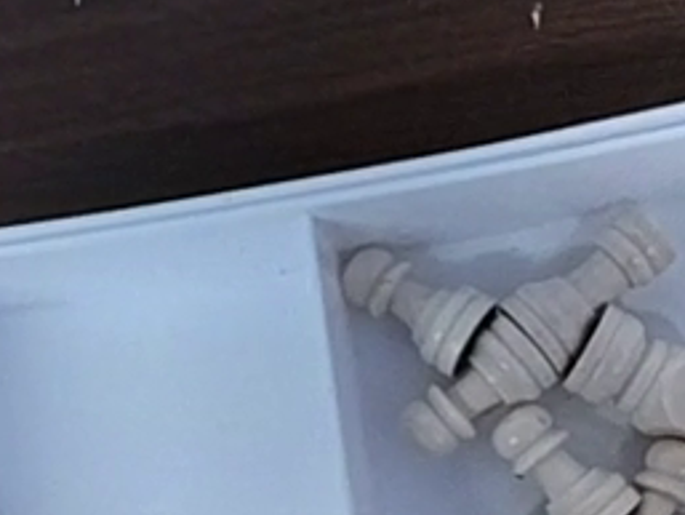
A string stretched from the white tray @ <110, 486> to pixel <569, 73> would measure 126 mm.
The estimated depth of pixel <225, 489> from the camera is 172 mm.
From the lens, the white tray @ <110, 486> is about 175 mm away.
The camera is separated from pixel <33, 478> by 178 mm.
The distance between the camera and pixel <521, 374> comes out to 154 mm.
